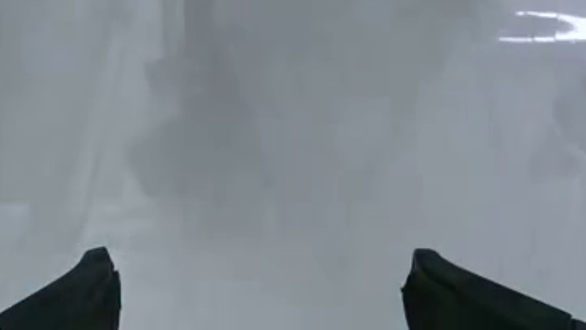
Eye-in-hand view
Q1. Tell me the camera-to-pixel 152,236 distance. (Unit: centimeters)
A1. roughly 27.1 centimeters

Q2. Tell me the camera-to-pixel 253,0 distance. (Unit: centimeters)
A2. roughly 38.9 centimeters

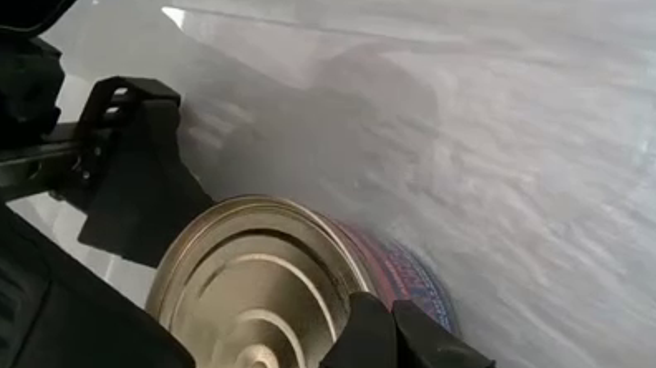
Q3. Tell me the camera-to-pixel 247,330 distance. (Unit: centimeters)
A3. roughly 12.1 centimeters

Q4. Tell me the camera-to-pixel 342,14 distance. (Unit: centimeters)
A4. roughly 17.3 centimeters

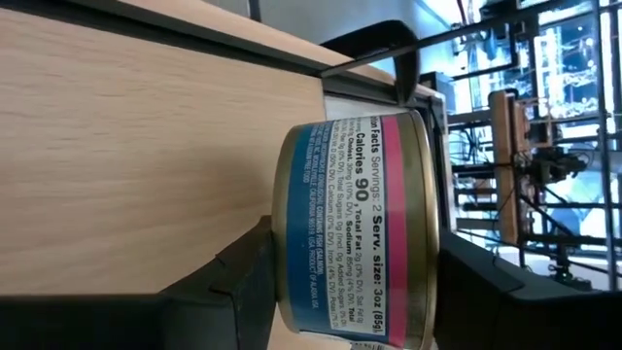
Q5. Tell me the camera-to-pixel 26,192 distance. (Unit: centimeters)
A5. roughly 8.3 centimeters

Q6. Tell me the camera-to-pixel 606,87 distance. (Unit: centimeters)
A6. roughly 258.7 centimeters

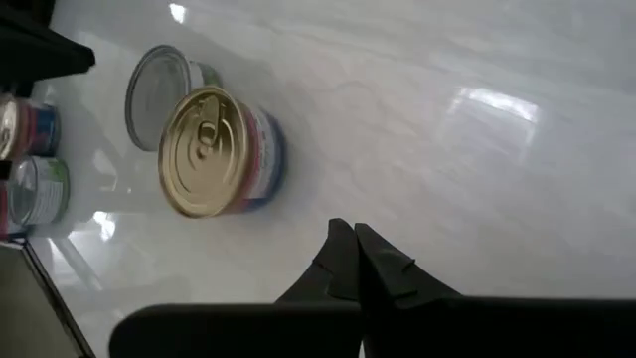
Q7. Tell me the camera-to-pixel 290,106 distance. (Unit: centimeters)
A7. roughly 22.9 centimeters

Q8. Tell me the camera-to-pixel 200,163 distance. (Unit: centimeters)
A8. roughly 21.3 centimeters

